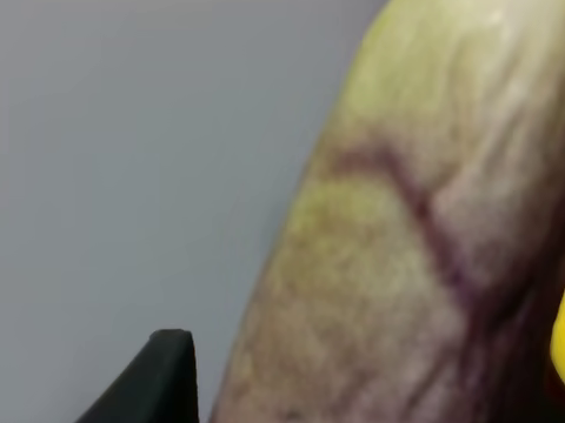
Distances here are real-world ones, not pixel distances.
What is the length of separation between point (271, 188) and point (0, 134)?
166 millimetres

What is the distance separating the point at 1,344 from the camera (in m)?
0.44

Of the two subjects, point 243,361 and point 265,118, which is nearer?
point 243,361

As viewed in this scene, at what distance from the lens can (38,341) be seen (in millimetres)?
449

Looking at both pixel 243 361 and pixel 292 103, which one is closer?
pixel 243 361

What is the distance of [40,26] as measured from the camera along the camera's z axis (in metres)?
0.42

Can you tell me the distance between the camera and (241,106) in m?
0.45

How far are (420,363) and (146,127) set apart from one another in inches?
15.16

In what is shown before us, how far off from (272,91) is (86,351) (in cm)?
20.3

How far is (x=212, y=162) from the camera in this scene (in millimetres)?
453

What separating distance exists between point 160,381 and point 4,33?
1.230 feet

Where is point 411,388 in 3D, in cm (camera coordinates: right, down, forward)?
(1.4, 1.9, 7.6)

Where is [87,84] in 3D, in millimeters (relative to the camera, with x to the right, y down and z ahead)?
(-116, -76, 431)

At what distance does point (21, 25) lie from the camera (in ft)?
1.38

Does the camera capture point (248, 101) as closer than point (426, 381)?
No

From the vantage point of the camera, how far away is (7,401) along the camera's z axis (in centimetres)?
45.1

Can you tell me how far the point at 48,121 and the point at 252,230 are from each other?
142 mm

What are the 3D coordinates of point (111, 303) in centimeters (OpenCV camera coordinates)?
(-10.8, 5.8, 45.6)

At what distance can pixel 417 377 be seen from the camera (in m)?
0.08

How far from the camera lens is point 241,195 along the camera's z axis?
463mm

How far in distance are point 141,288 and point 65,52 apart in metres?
0.15
